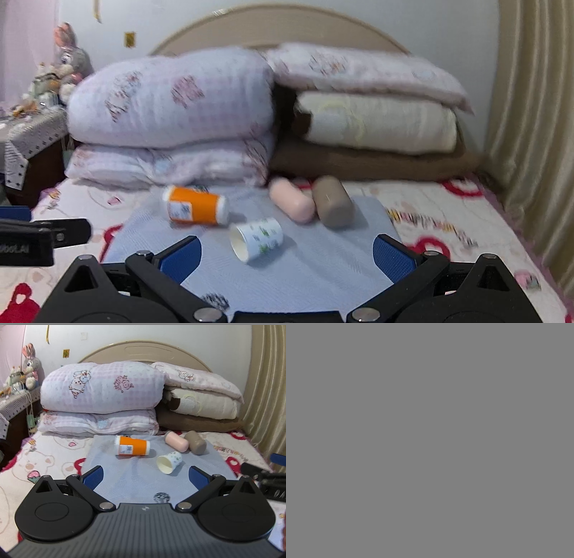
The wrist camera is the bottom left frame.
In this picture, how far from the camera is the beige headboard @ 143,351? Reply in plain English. Seen from the camera, the beige headboard @ 143,351 lies at a depth of 35.1in.
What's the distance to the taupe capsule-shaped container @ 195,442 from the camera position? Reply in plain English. The camera depth at the taupe capsule-shaped container @ 195,442 is 21.4in.
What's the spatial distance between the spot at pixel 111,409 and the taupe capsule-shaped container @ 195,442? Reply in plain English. Taking depth into account, the spot at pixel 111,409 and the taupe capsule-shaped container @ 195,442 are 15.5in apart.
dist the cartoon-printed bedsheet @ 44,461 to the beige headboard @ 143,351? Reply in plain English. The actual distance between the cartoon-printed bedsheet @ 44,461 and the beige headboard @ 143,351 is close to 38.5in.
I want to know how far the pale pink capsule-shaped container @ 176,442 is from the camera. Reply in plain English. The depth of the pale pink capsule-shaped container @ 176,442 is 22.3in.
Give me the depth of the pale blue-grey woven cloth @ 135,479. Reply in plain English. The depth of the pale blue-grey woven cloth @ 135,479 is 16.7in.
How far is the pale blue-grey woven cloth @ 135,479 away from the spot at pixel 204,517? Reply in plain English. The actual distance between the pale blue-grey woven cloth @ 135,479 and the spot at pixel 204,517 is close to 15.5in.
